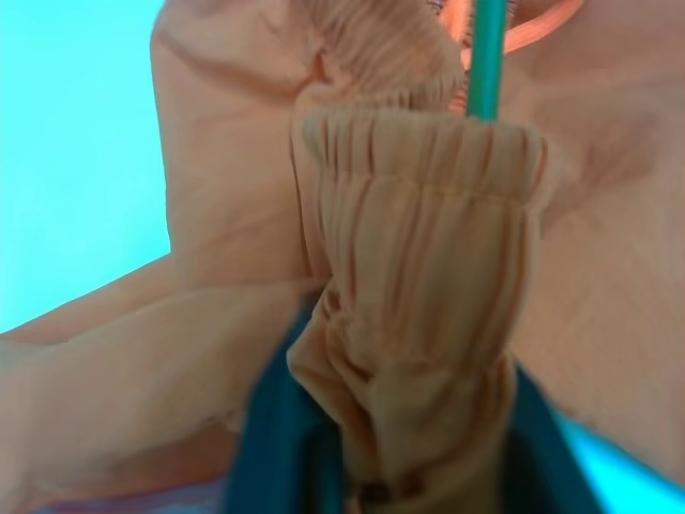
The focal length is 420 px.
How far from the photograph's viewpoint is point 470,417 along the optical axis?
60mm

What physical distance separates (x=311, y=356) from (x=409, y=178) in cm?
3.0

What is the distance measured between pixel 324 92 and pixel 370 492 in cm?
9.1

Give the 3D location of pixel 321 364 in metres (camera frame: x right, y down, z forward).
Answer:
(-0.003, 0.016, 0.065)

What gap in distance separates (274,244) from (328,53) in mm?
51

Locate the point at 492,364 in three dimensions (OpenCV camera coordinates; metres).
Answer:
(0.021, 0.015, 0.061)

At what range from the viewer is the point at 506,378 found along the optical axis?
0.062 metres

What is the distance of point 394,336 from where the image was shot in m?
0.059

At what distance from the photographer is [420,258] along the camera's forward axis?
57 mm

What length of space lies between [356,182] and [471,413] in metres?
0.037

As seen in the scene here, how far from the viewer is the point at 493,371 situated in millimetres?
62

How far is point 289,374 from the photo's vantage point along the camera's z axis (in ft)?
0.226

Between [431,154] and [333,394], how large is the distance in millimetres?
37

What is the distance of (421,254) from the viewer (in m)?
0.057

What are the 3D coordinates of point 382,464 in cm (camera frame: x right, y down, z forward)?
(0.6, 2.9, 6.0)

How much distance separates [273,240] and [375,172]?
2.07 inches

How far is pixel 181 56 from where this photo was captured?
0.423 feet

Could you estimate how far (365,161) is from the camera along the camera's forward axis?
0.060 meters
